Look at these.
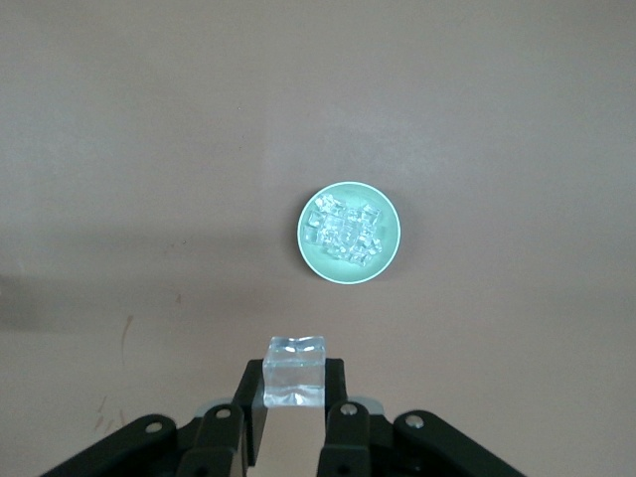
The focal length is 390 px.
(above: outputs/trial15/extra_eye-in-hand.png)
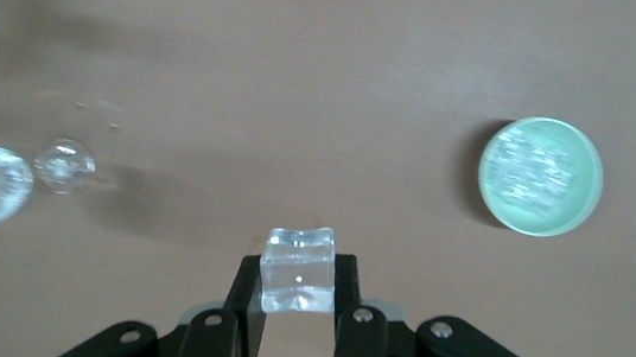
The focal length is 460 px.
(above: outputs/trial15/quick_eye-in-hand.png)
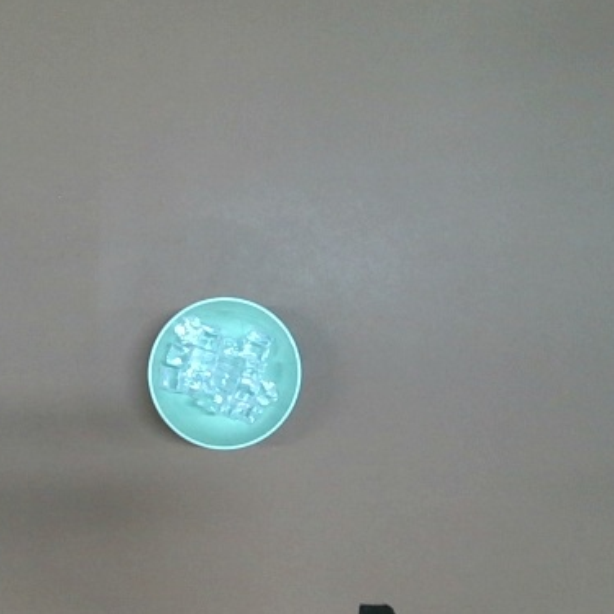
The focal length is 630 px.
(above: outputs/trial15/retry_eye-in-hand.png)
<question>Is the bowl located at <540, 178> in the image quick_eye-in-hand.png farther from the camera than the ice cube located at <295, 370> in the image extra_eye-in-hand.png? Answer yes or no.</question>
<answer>yes</answer>
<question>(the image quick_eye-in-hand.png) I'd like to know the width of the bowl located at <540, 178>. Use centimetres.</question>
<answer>around 14 centimetres</answer>
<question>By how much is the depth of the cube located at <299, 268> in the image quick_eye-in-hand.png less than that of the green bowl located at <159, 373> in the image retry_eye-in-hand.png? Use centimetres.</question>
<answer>43 centimetres</answer>
